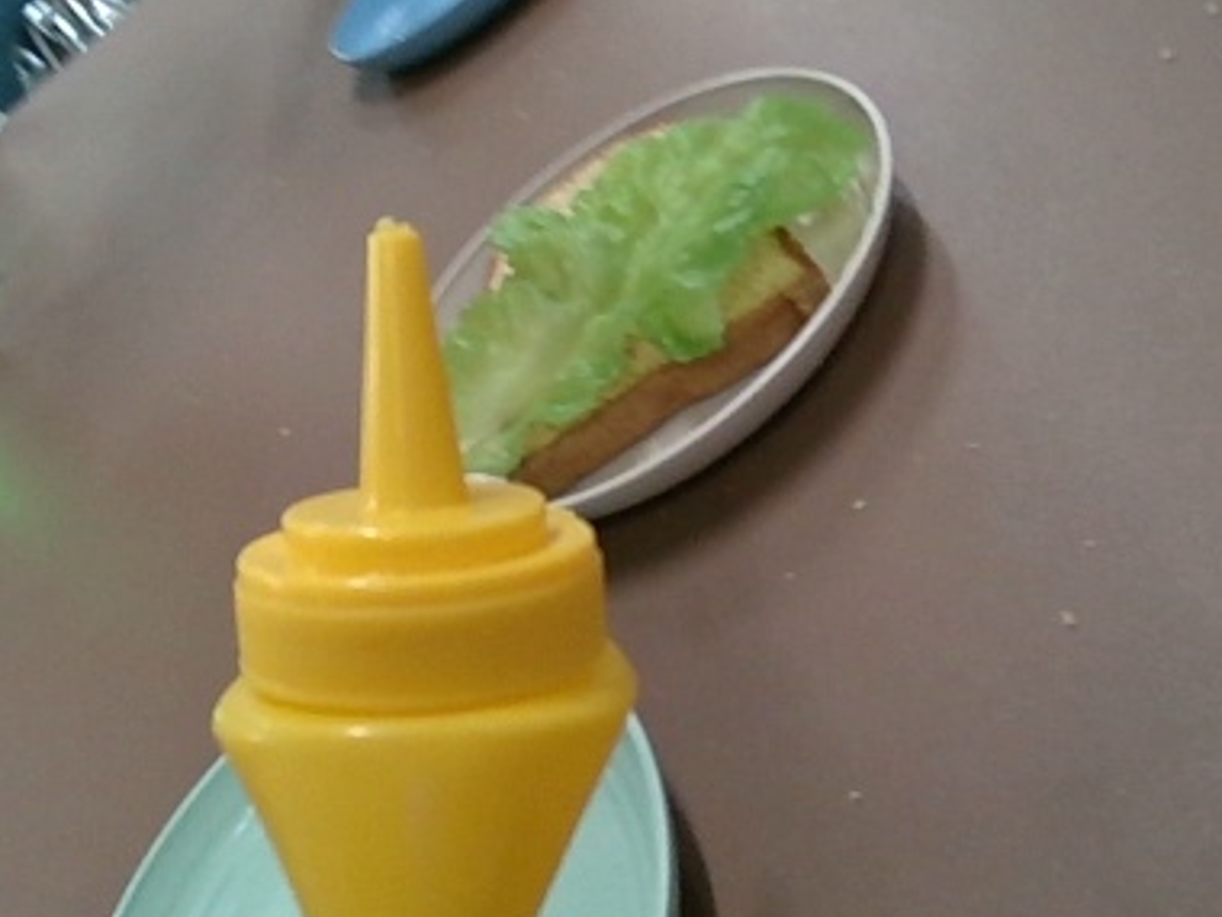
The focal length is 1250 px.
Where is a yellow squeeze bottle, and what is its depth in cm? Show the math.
Pixel: (422, 715)
Opposite edges: (217, 719), (576, 822)
Apparent size = sqrt((576 - 217)^2 + (822 - 719)^2) = 373 px
True size ≈ 3.7 cm
Depth = focal length * true size / apparent size = 1250 * 3.7 / 373 = 12.4 cm
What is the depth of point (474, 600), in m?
0.117
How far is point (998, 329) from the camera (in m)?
0.334
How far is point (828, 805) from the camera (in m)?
0.280
